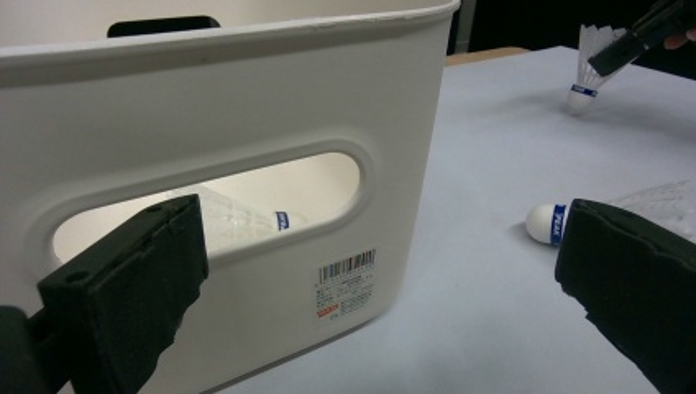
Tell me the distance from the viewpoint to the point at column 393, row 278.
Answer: 17.4 cm.
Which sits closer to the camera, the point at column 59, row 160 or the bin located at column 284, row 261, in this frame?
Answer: The point at column 59, row 160 is nearer.
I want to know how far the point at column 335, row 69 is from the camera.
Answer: It's roughly 10.1 cm from the lens.
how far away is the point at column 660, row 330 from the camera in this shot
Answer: About 6.7 cm from the camera.
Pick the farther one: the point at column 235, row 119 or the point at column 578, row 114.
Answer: Farther: the point at column 578, row 114
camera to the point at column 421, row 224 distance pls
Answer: 25.3 cm or so.
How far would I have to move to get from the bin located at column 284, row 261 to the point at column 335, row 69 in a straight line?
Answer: The distance is about 7.2 cm.
